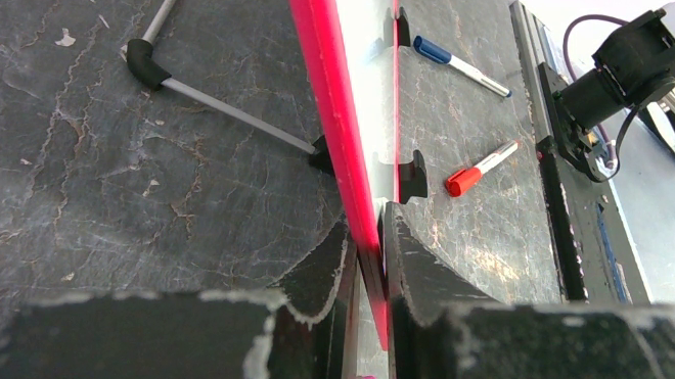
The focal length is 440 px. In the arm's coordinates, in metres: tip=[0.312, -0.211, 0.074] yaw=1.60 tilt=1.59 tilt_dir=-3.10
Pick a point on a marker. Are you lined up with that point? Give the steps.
Marker: at (428, 49)
Going straight down, the gripper lands at: (281, 286)
Error right in the picture ≈ 0.109 m
Error up in the picture ≈ 0.259 m
Picture right, in the arm's axes = (cos(yaw), sin(yaw)) = (cos(1.60), sin(1.60)) = (-0.029, 1.000)
Picture up, in the arm's axes = (-sin(yaw), cos(yaw)) = (-1.000, -0.029)
Move = error right × picture right + error up × picture up = 0.109 × (-0.029, 1.000) + 0.259 × (-1.000, -0.029) = (-0.262, 0.101) m
Goal = tip + move = (0.312, -0.211) + (-0.262, 0.101) = (0.050, -0.110) m
Length of the move = √((-0.262)² + 0.101²) = 0.281 m
Lined up (within 0.02 m)? 0.281 ≥ 0.02, so no
